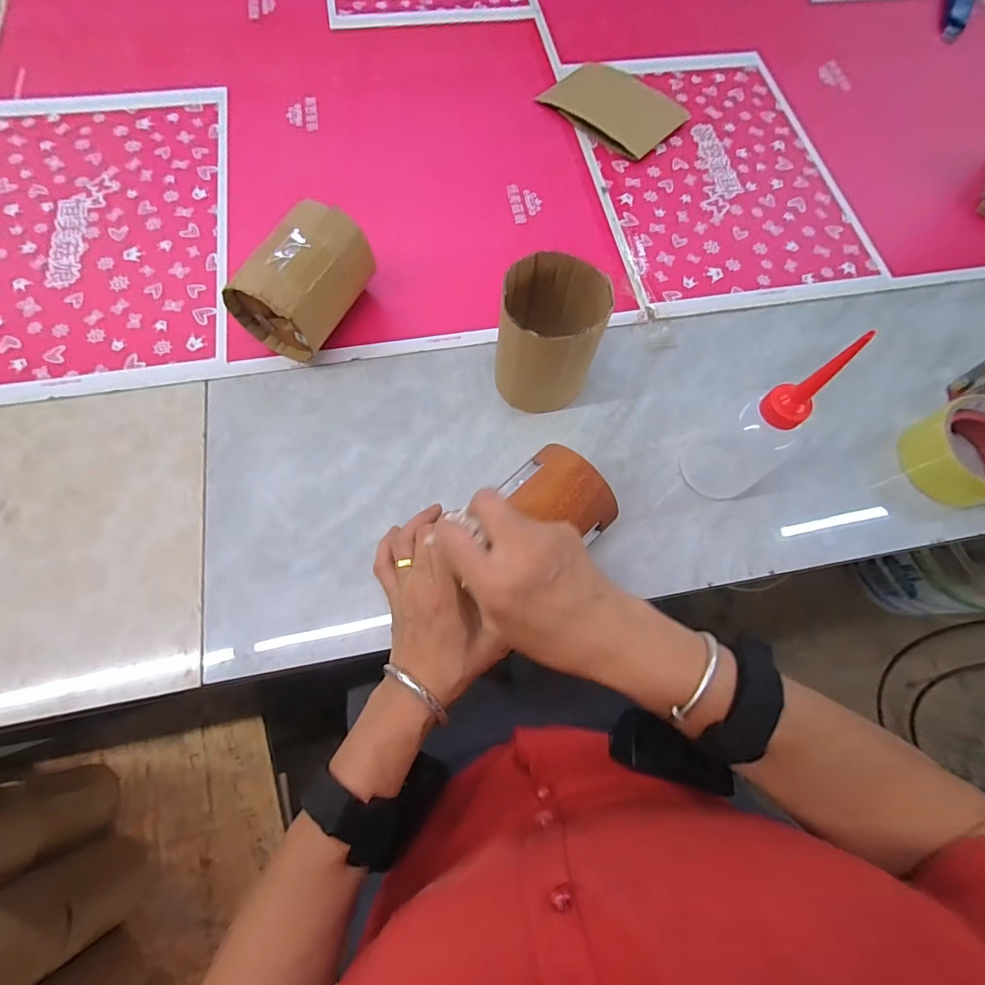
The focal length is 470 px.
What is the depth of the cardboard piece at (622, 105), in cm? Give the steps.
Edge pixels: (537, 98), (689, 117)
Real span ≈ 19.0 cm
Apparent span = √((689 − 537)² + (117 − 98)²) = 153 px
Depth = focal length × real span ÷ apparent span = 470 × 19.0 ÷ 153 = 58.4 cm
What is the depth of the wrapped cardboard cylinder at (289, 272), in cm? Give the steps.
Edge pixels: (355, 221), (256, 338)
Real span ≈ 14.1 cm
Apparent span = √((355 − 256)² + (338 − 221)²) = 153 px
Depth = focal length × real span ÷ apparent span = 470 × 14.1 ÷ 153 = 43.3 cm
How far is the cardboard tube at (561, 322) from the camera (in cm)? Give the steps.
Edge pixels: (553, 251), (553, 412)
Real span ≈ 13.8 cm
Apparent span = 412 − 251 = 161 px
Depth = focal length × real span ÷ apparent span = 470 × 13.8 ÷ 161 = 40.3 cm
